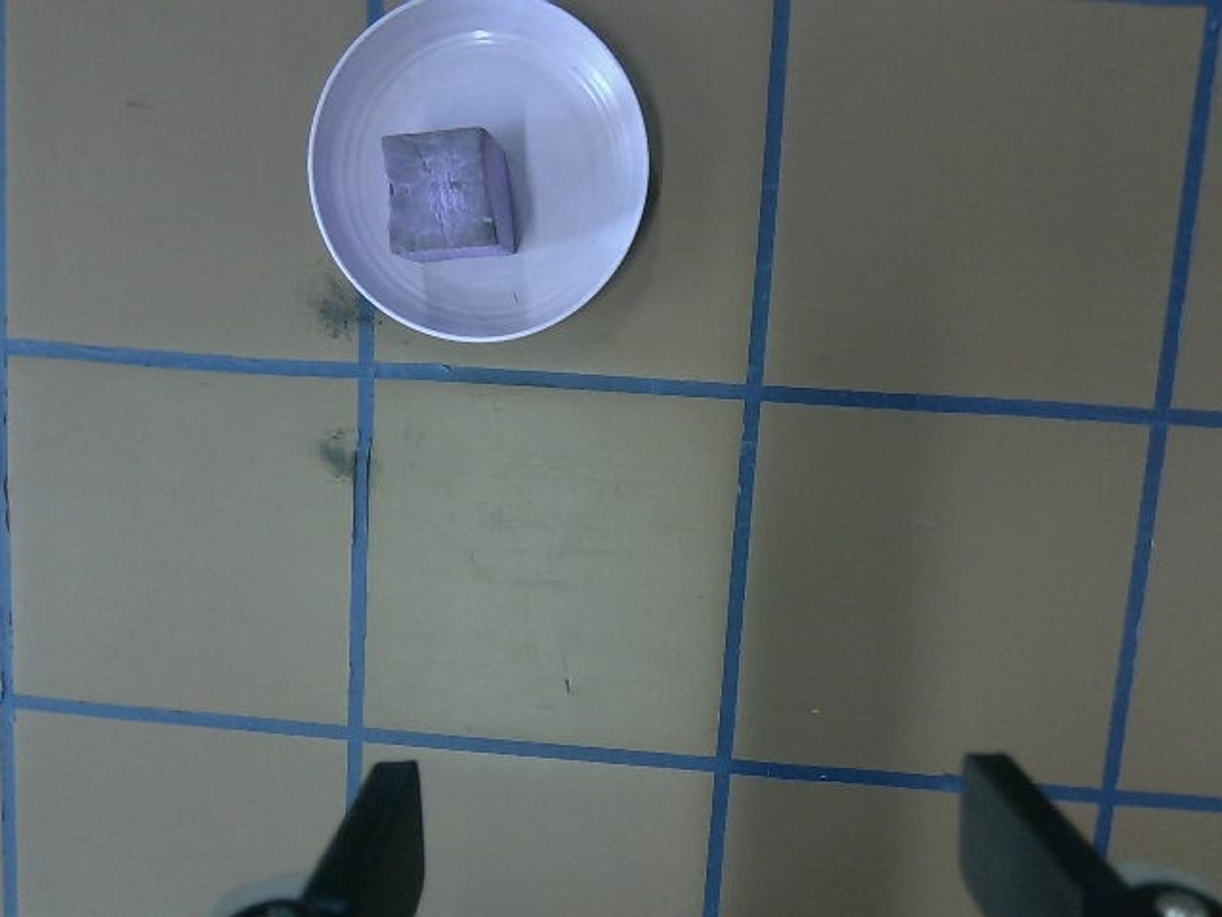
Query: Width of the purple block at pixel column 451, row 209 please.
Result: 6.7 cm
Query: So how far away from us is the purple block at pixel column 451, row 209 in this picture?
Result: 47.8 cm
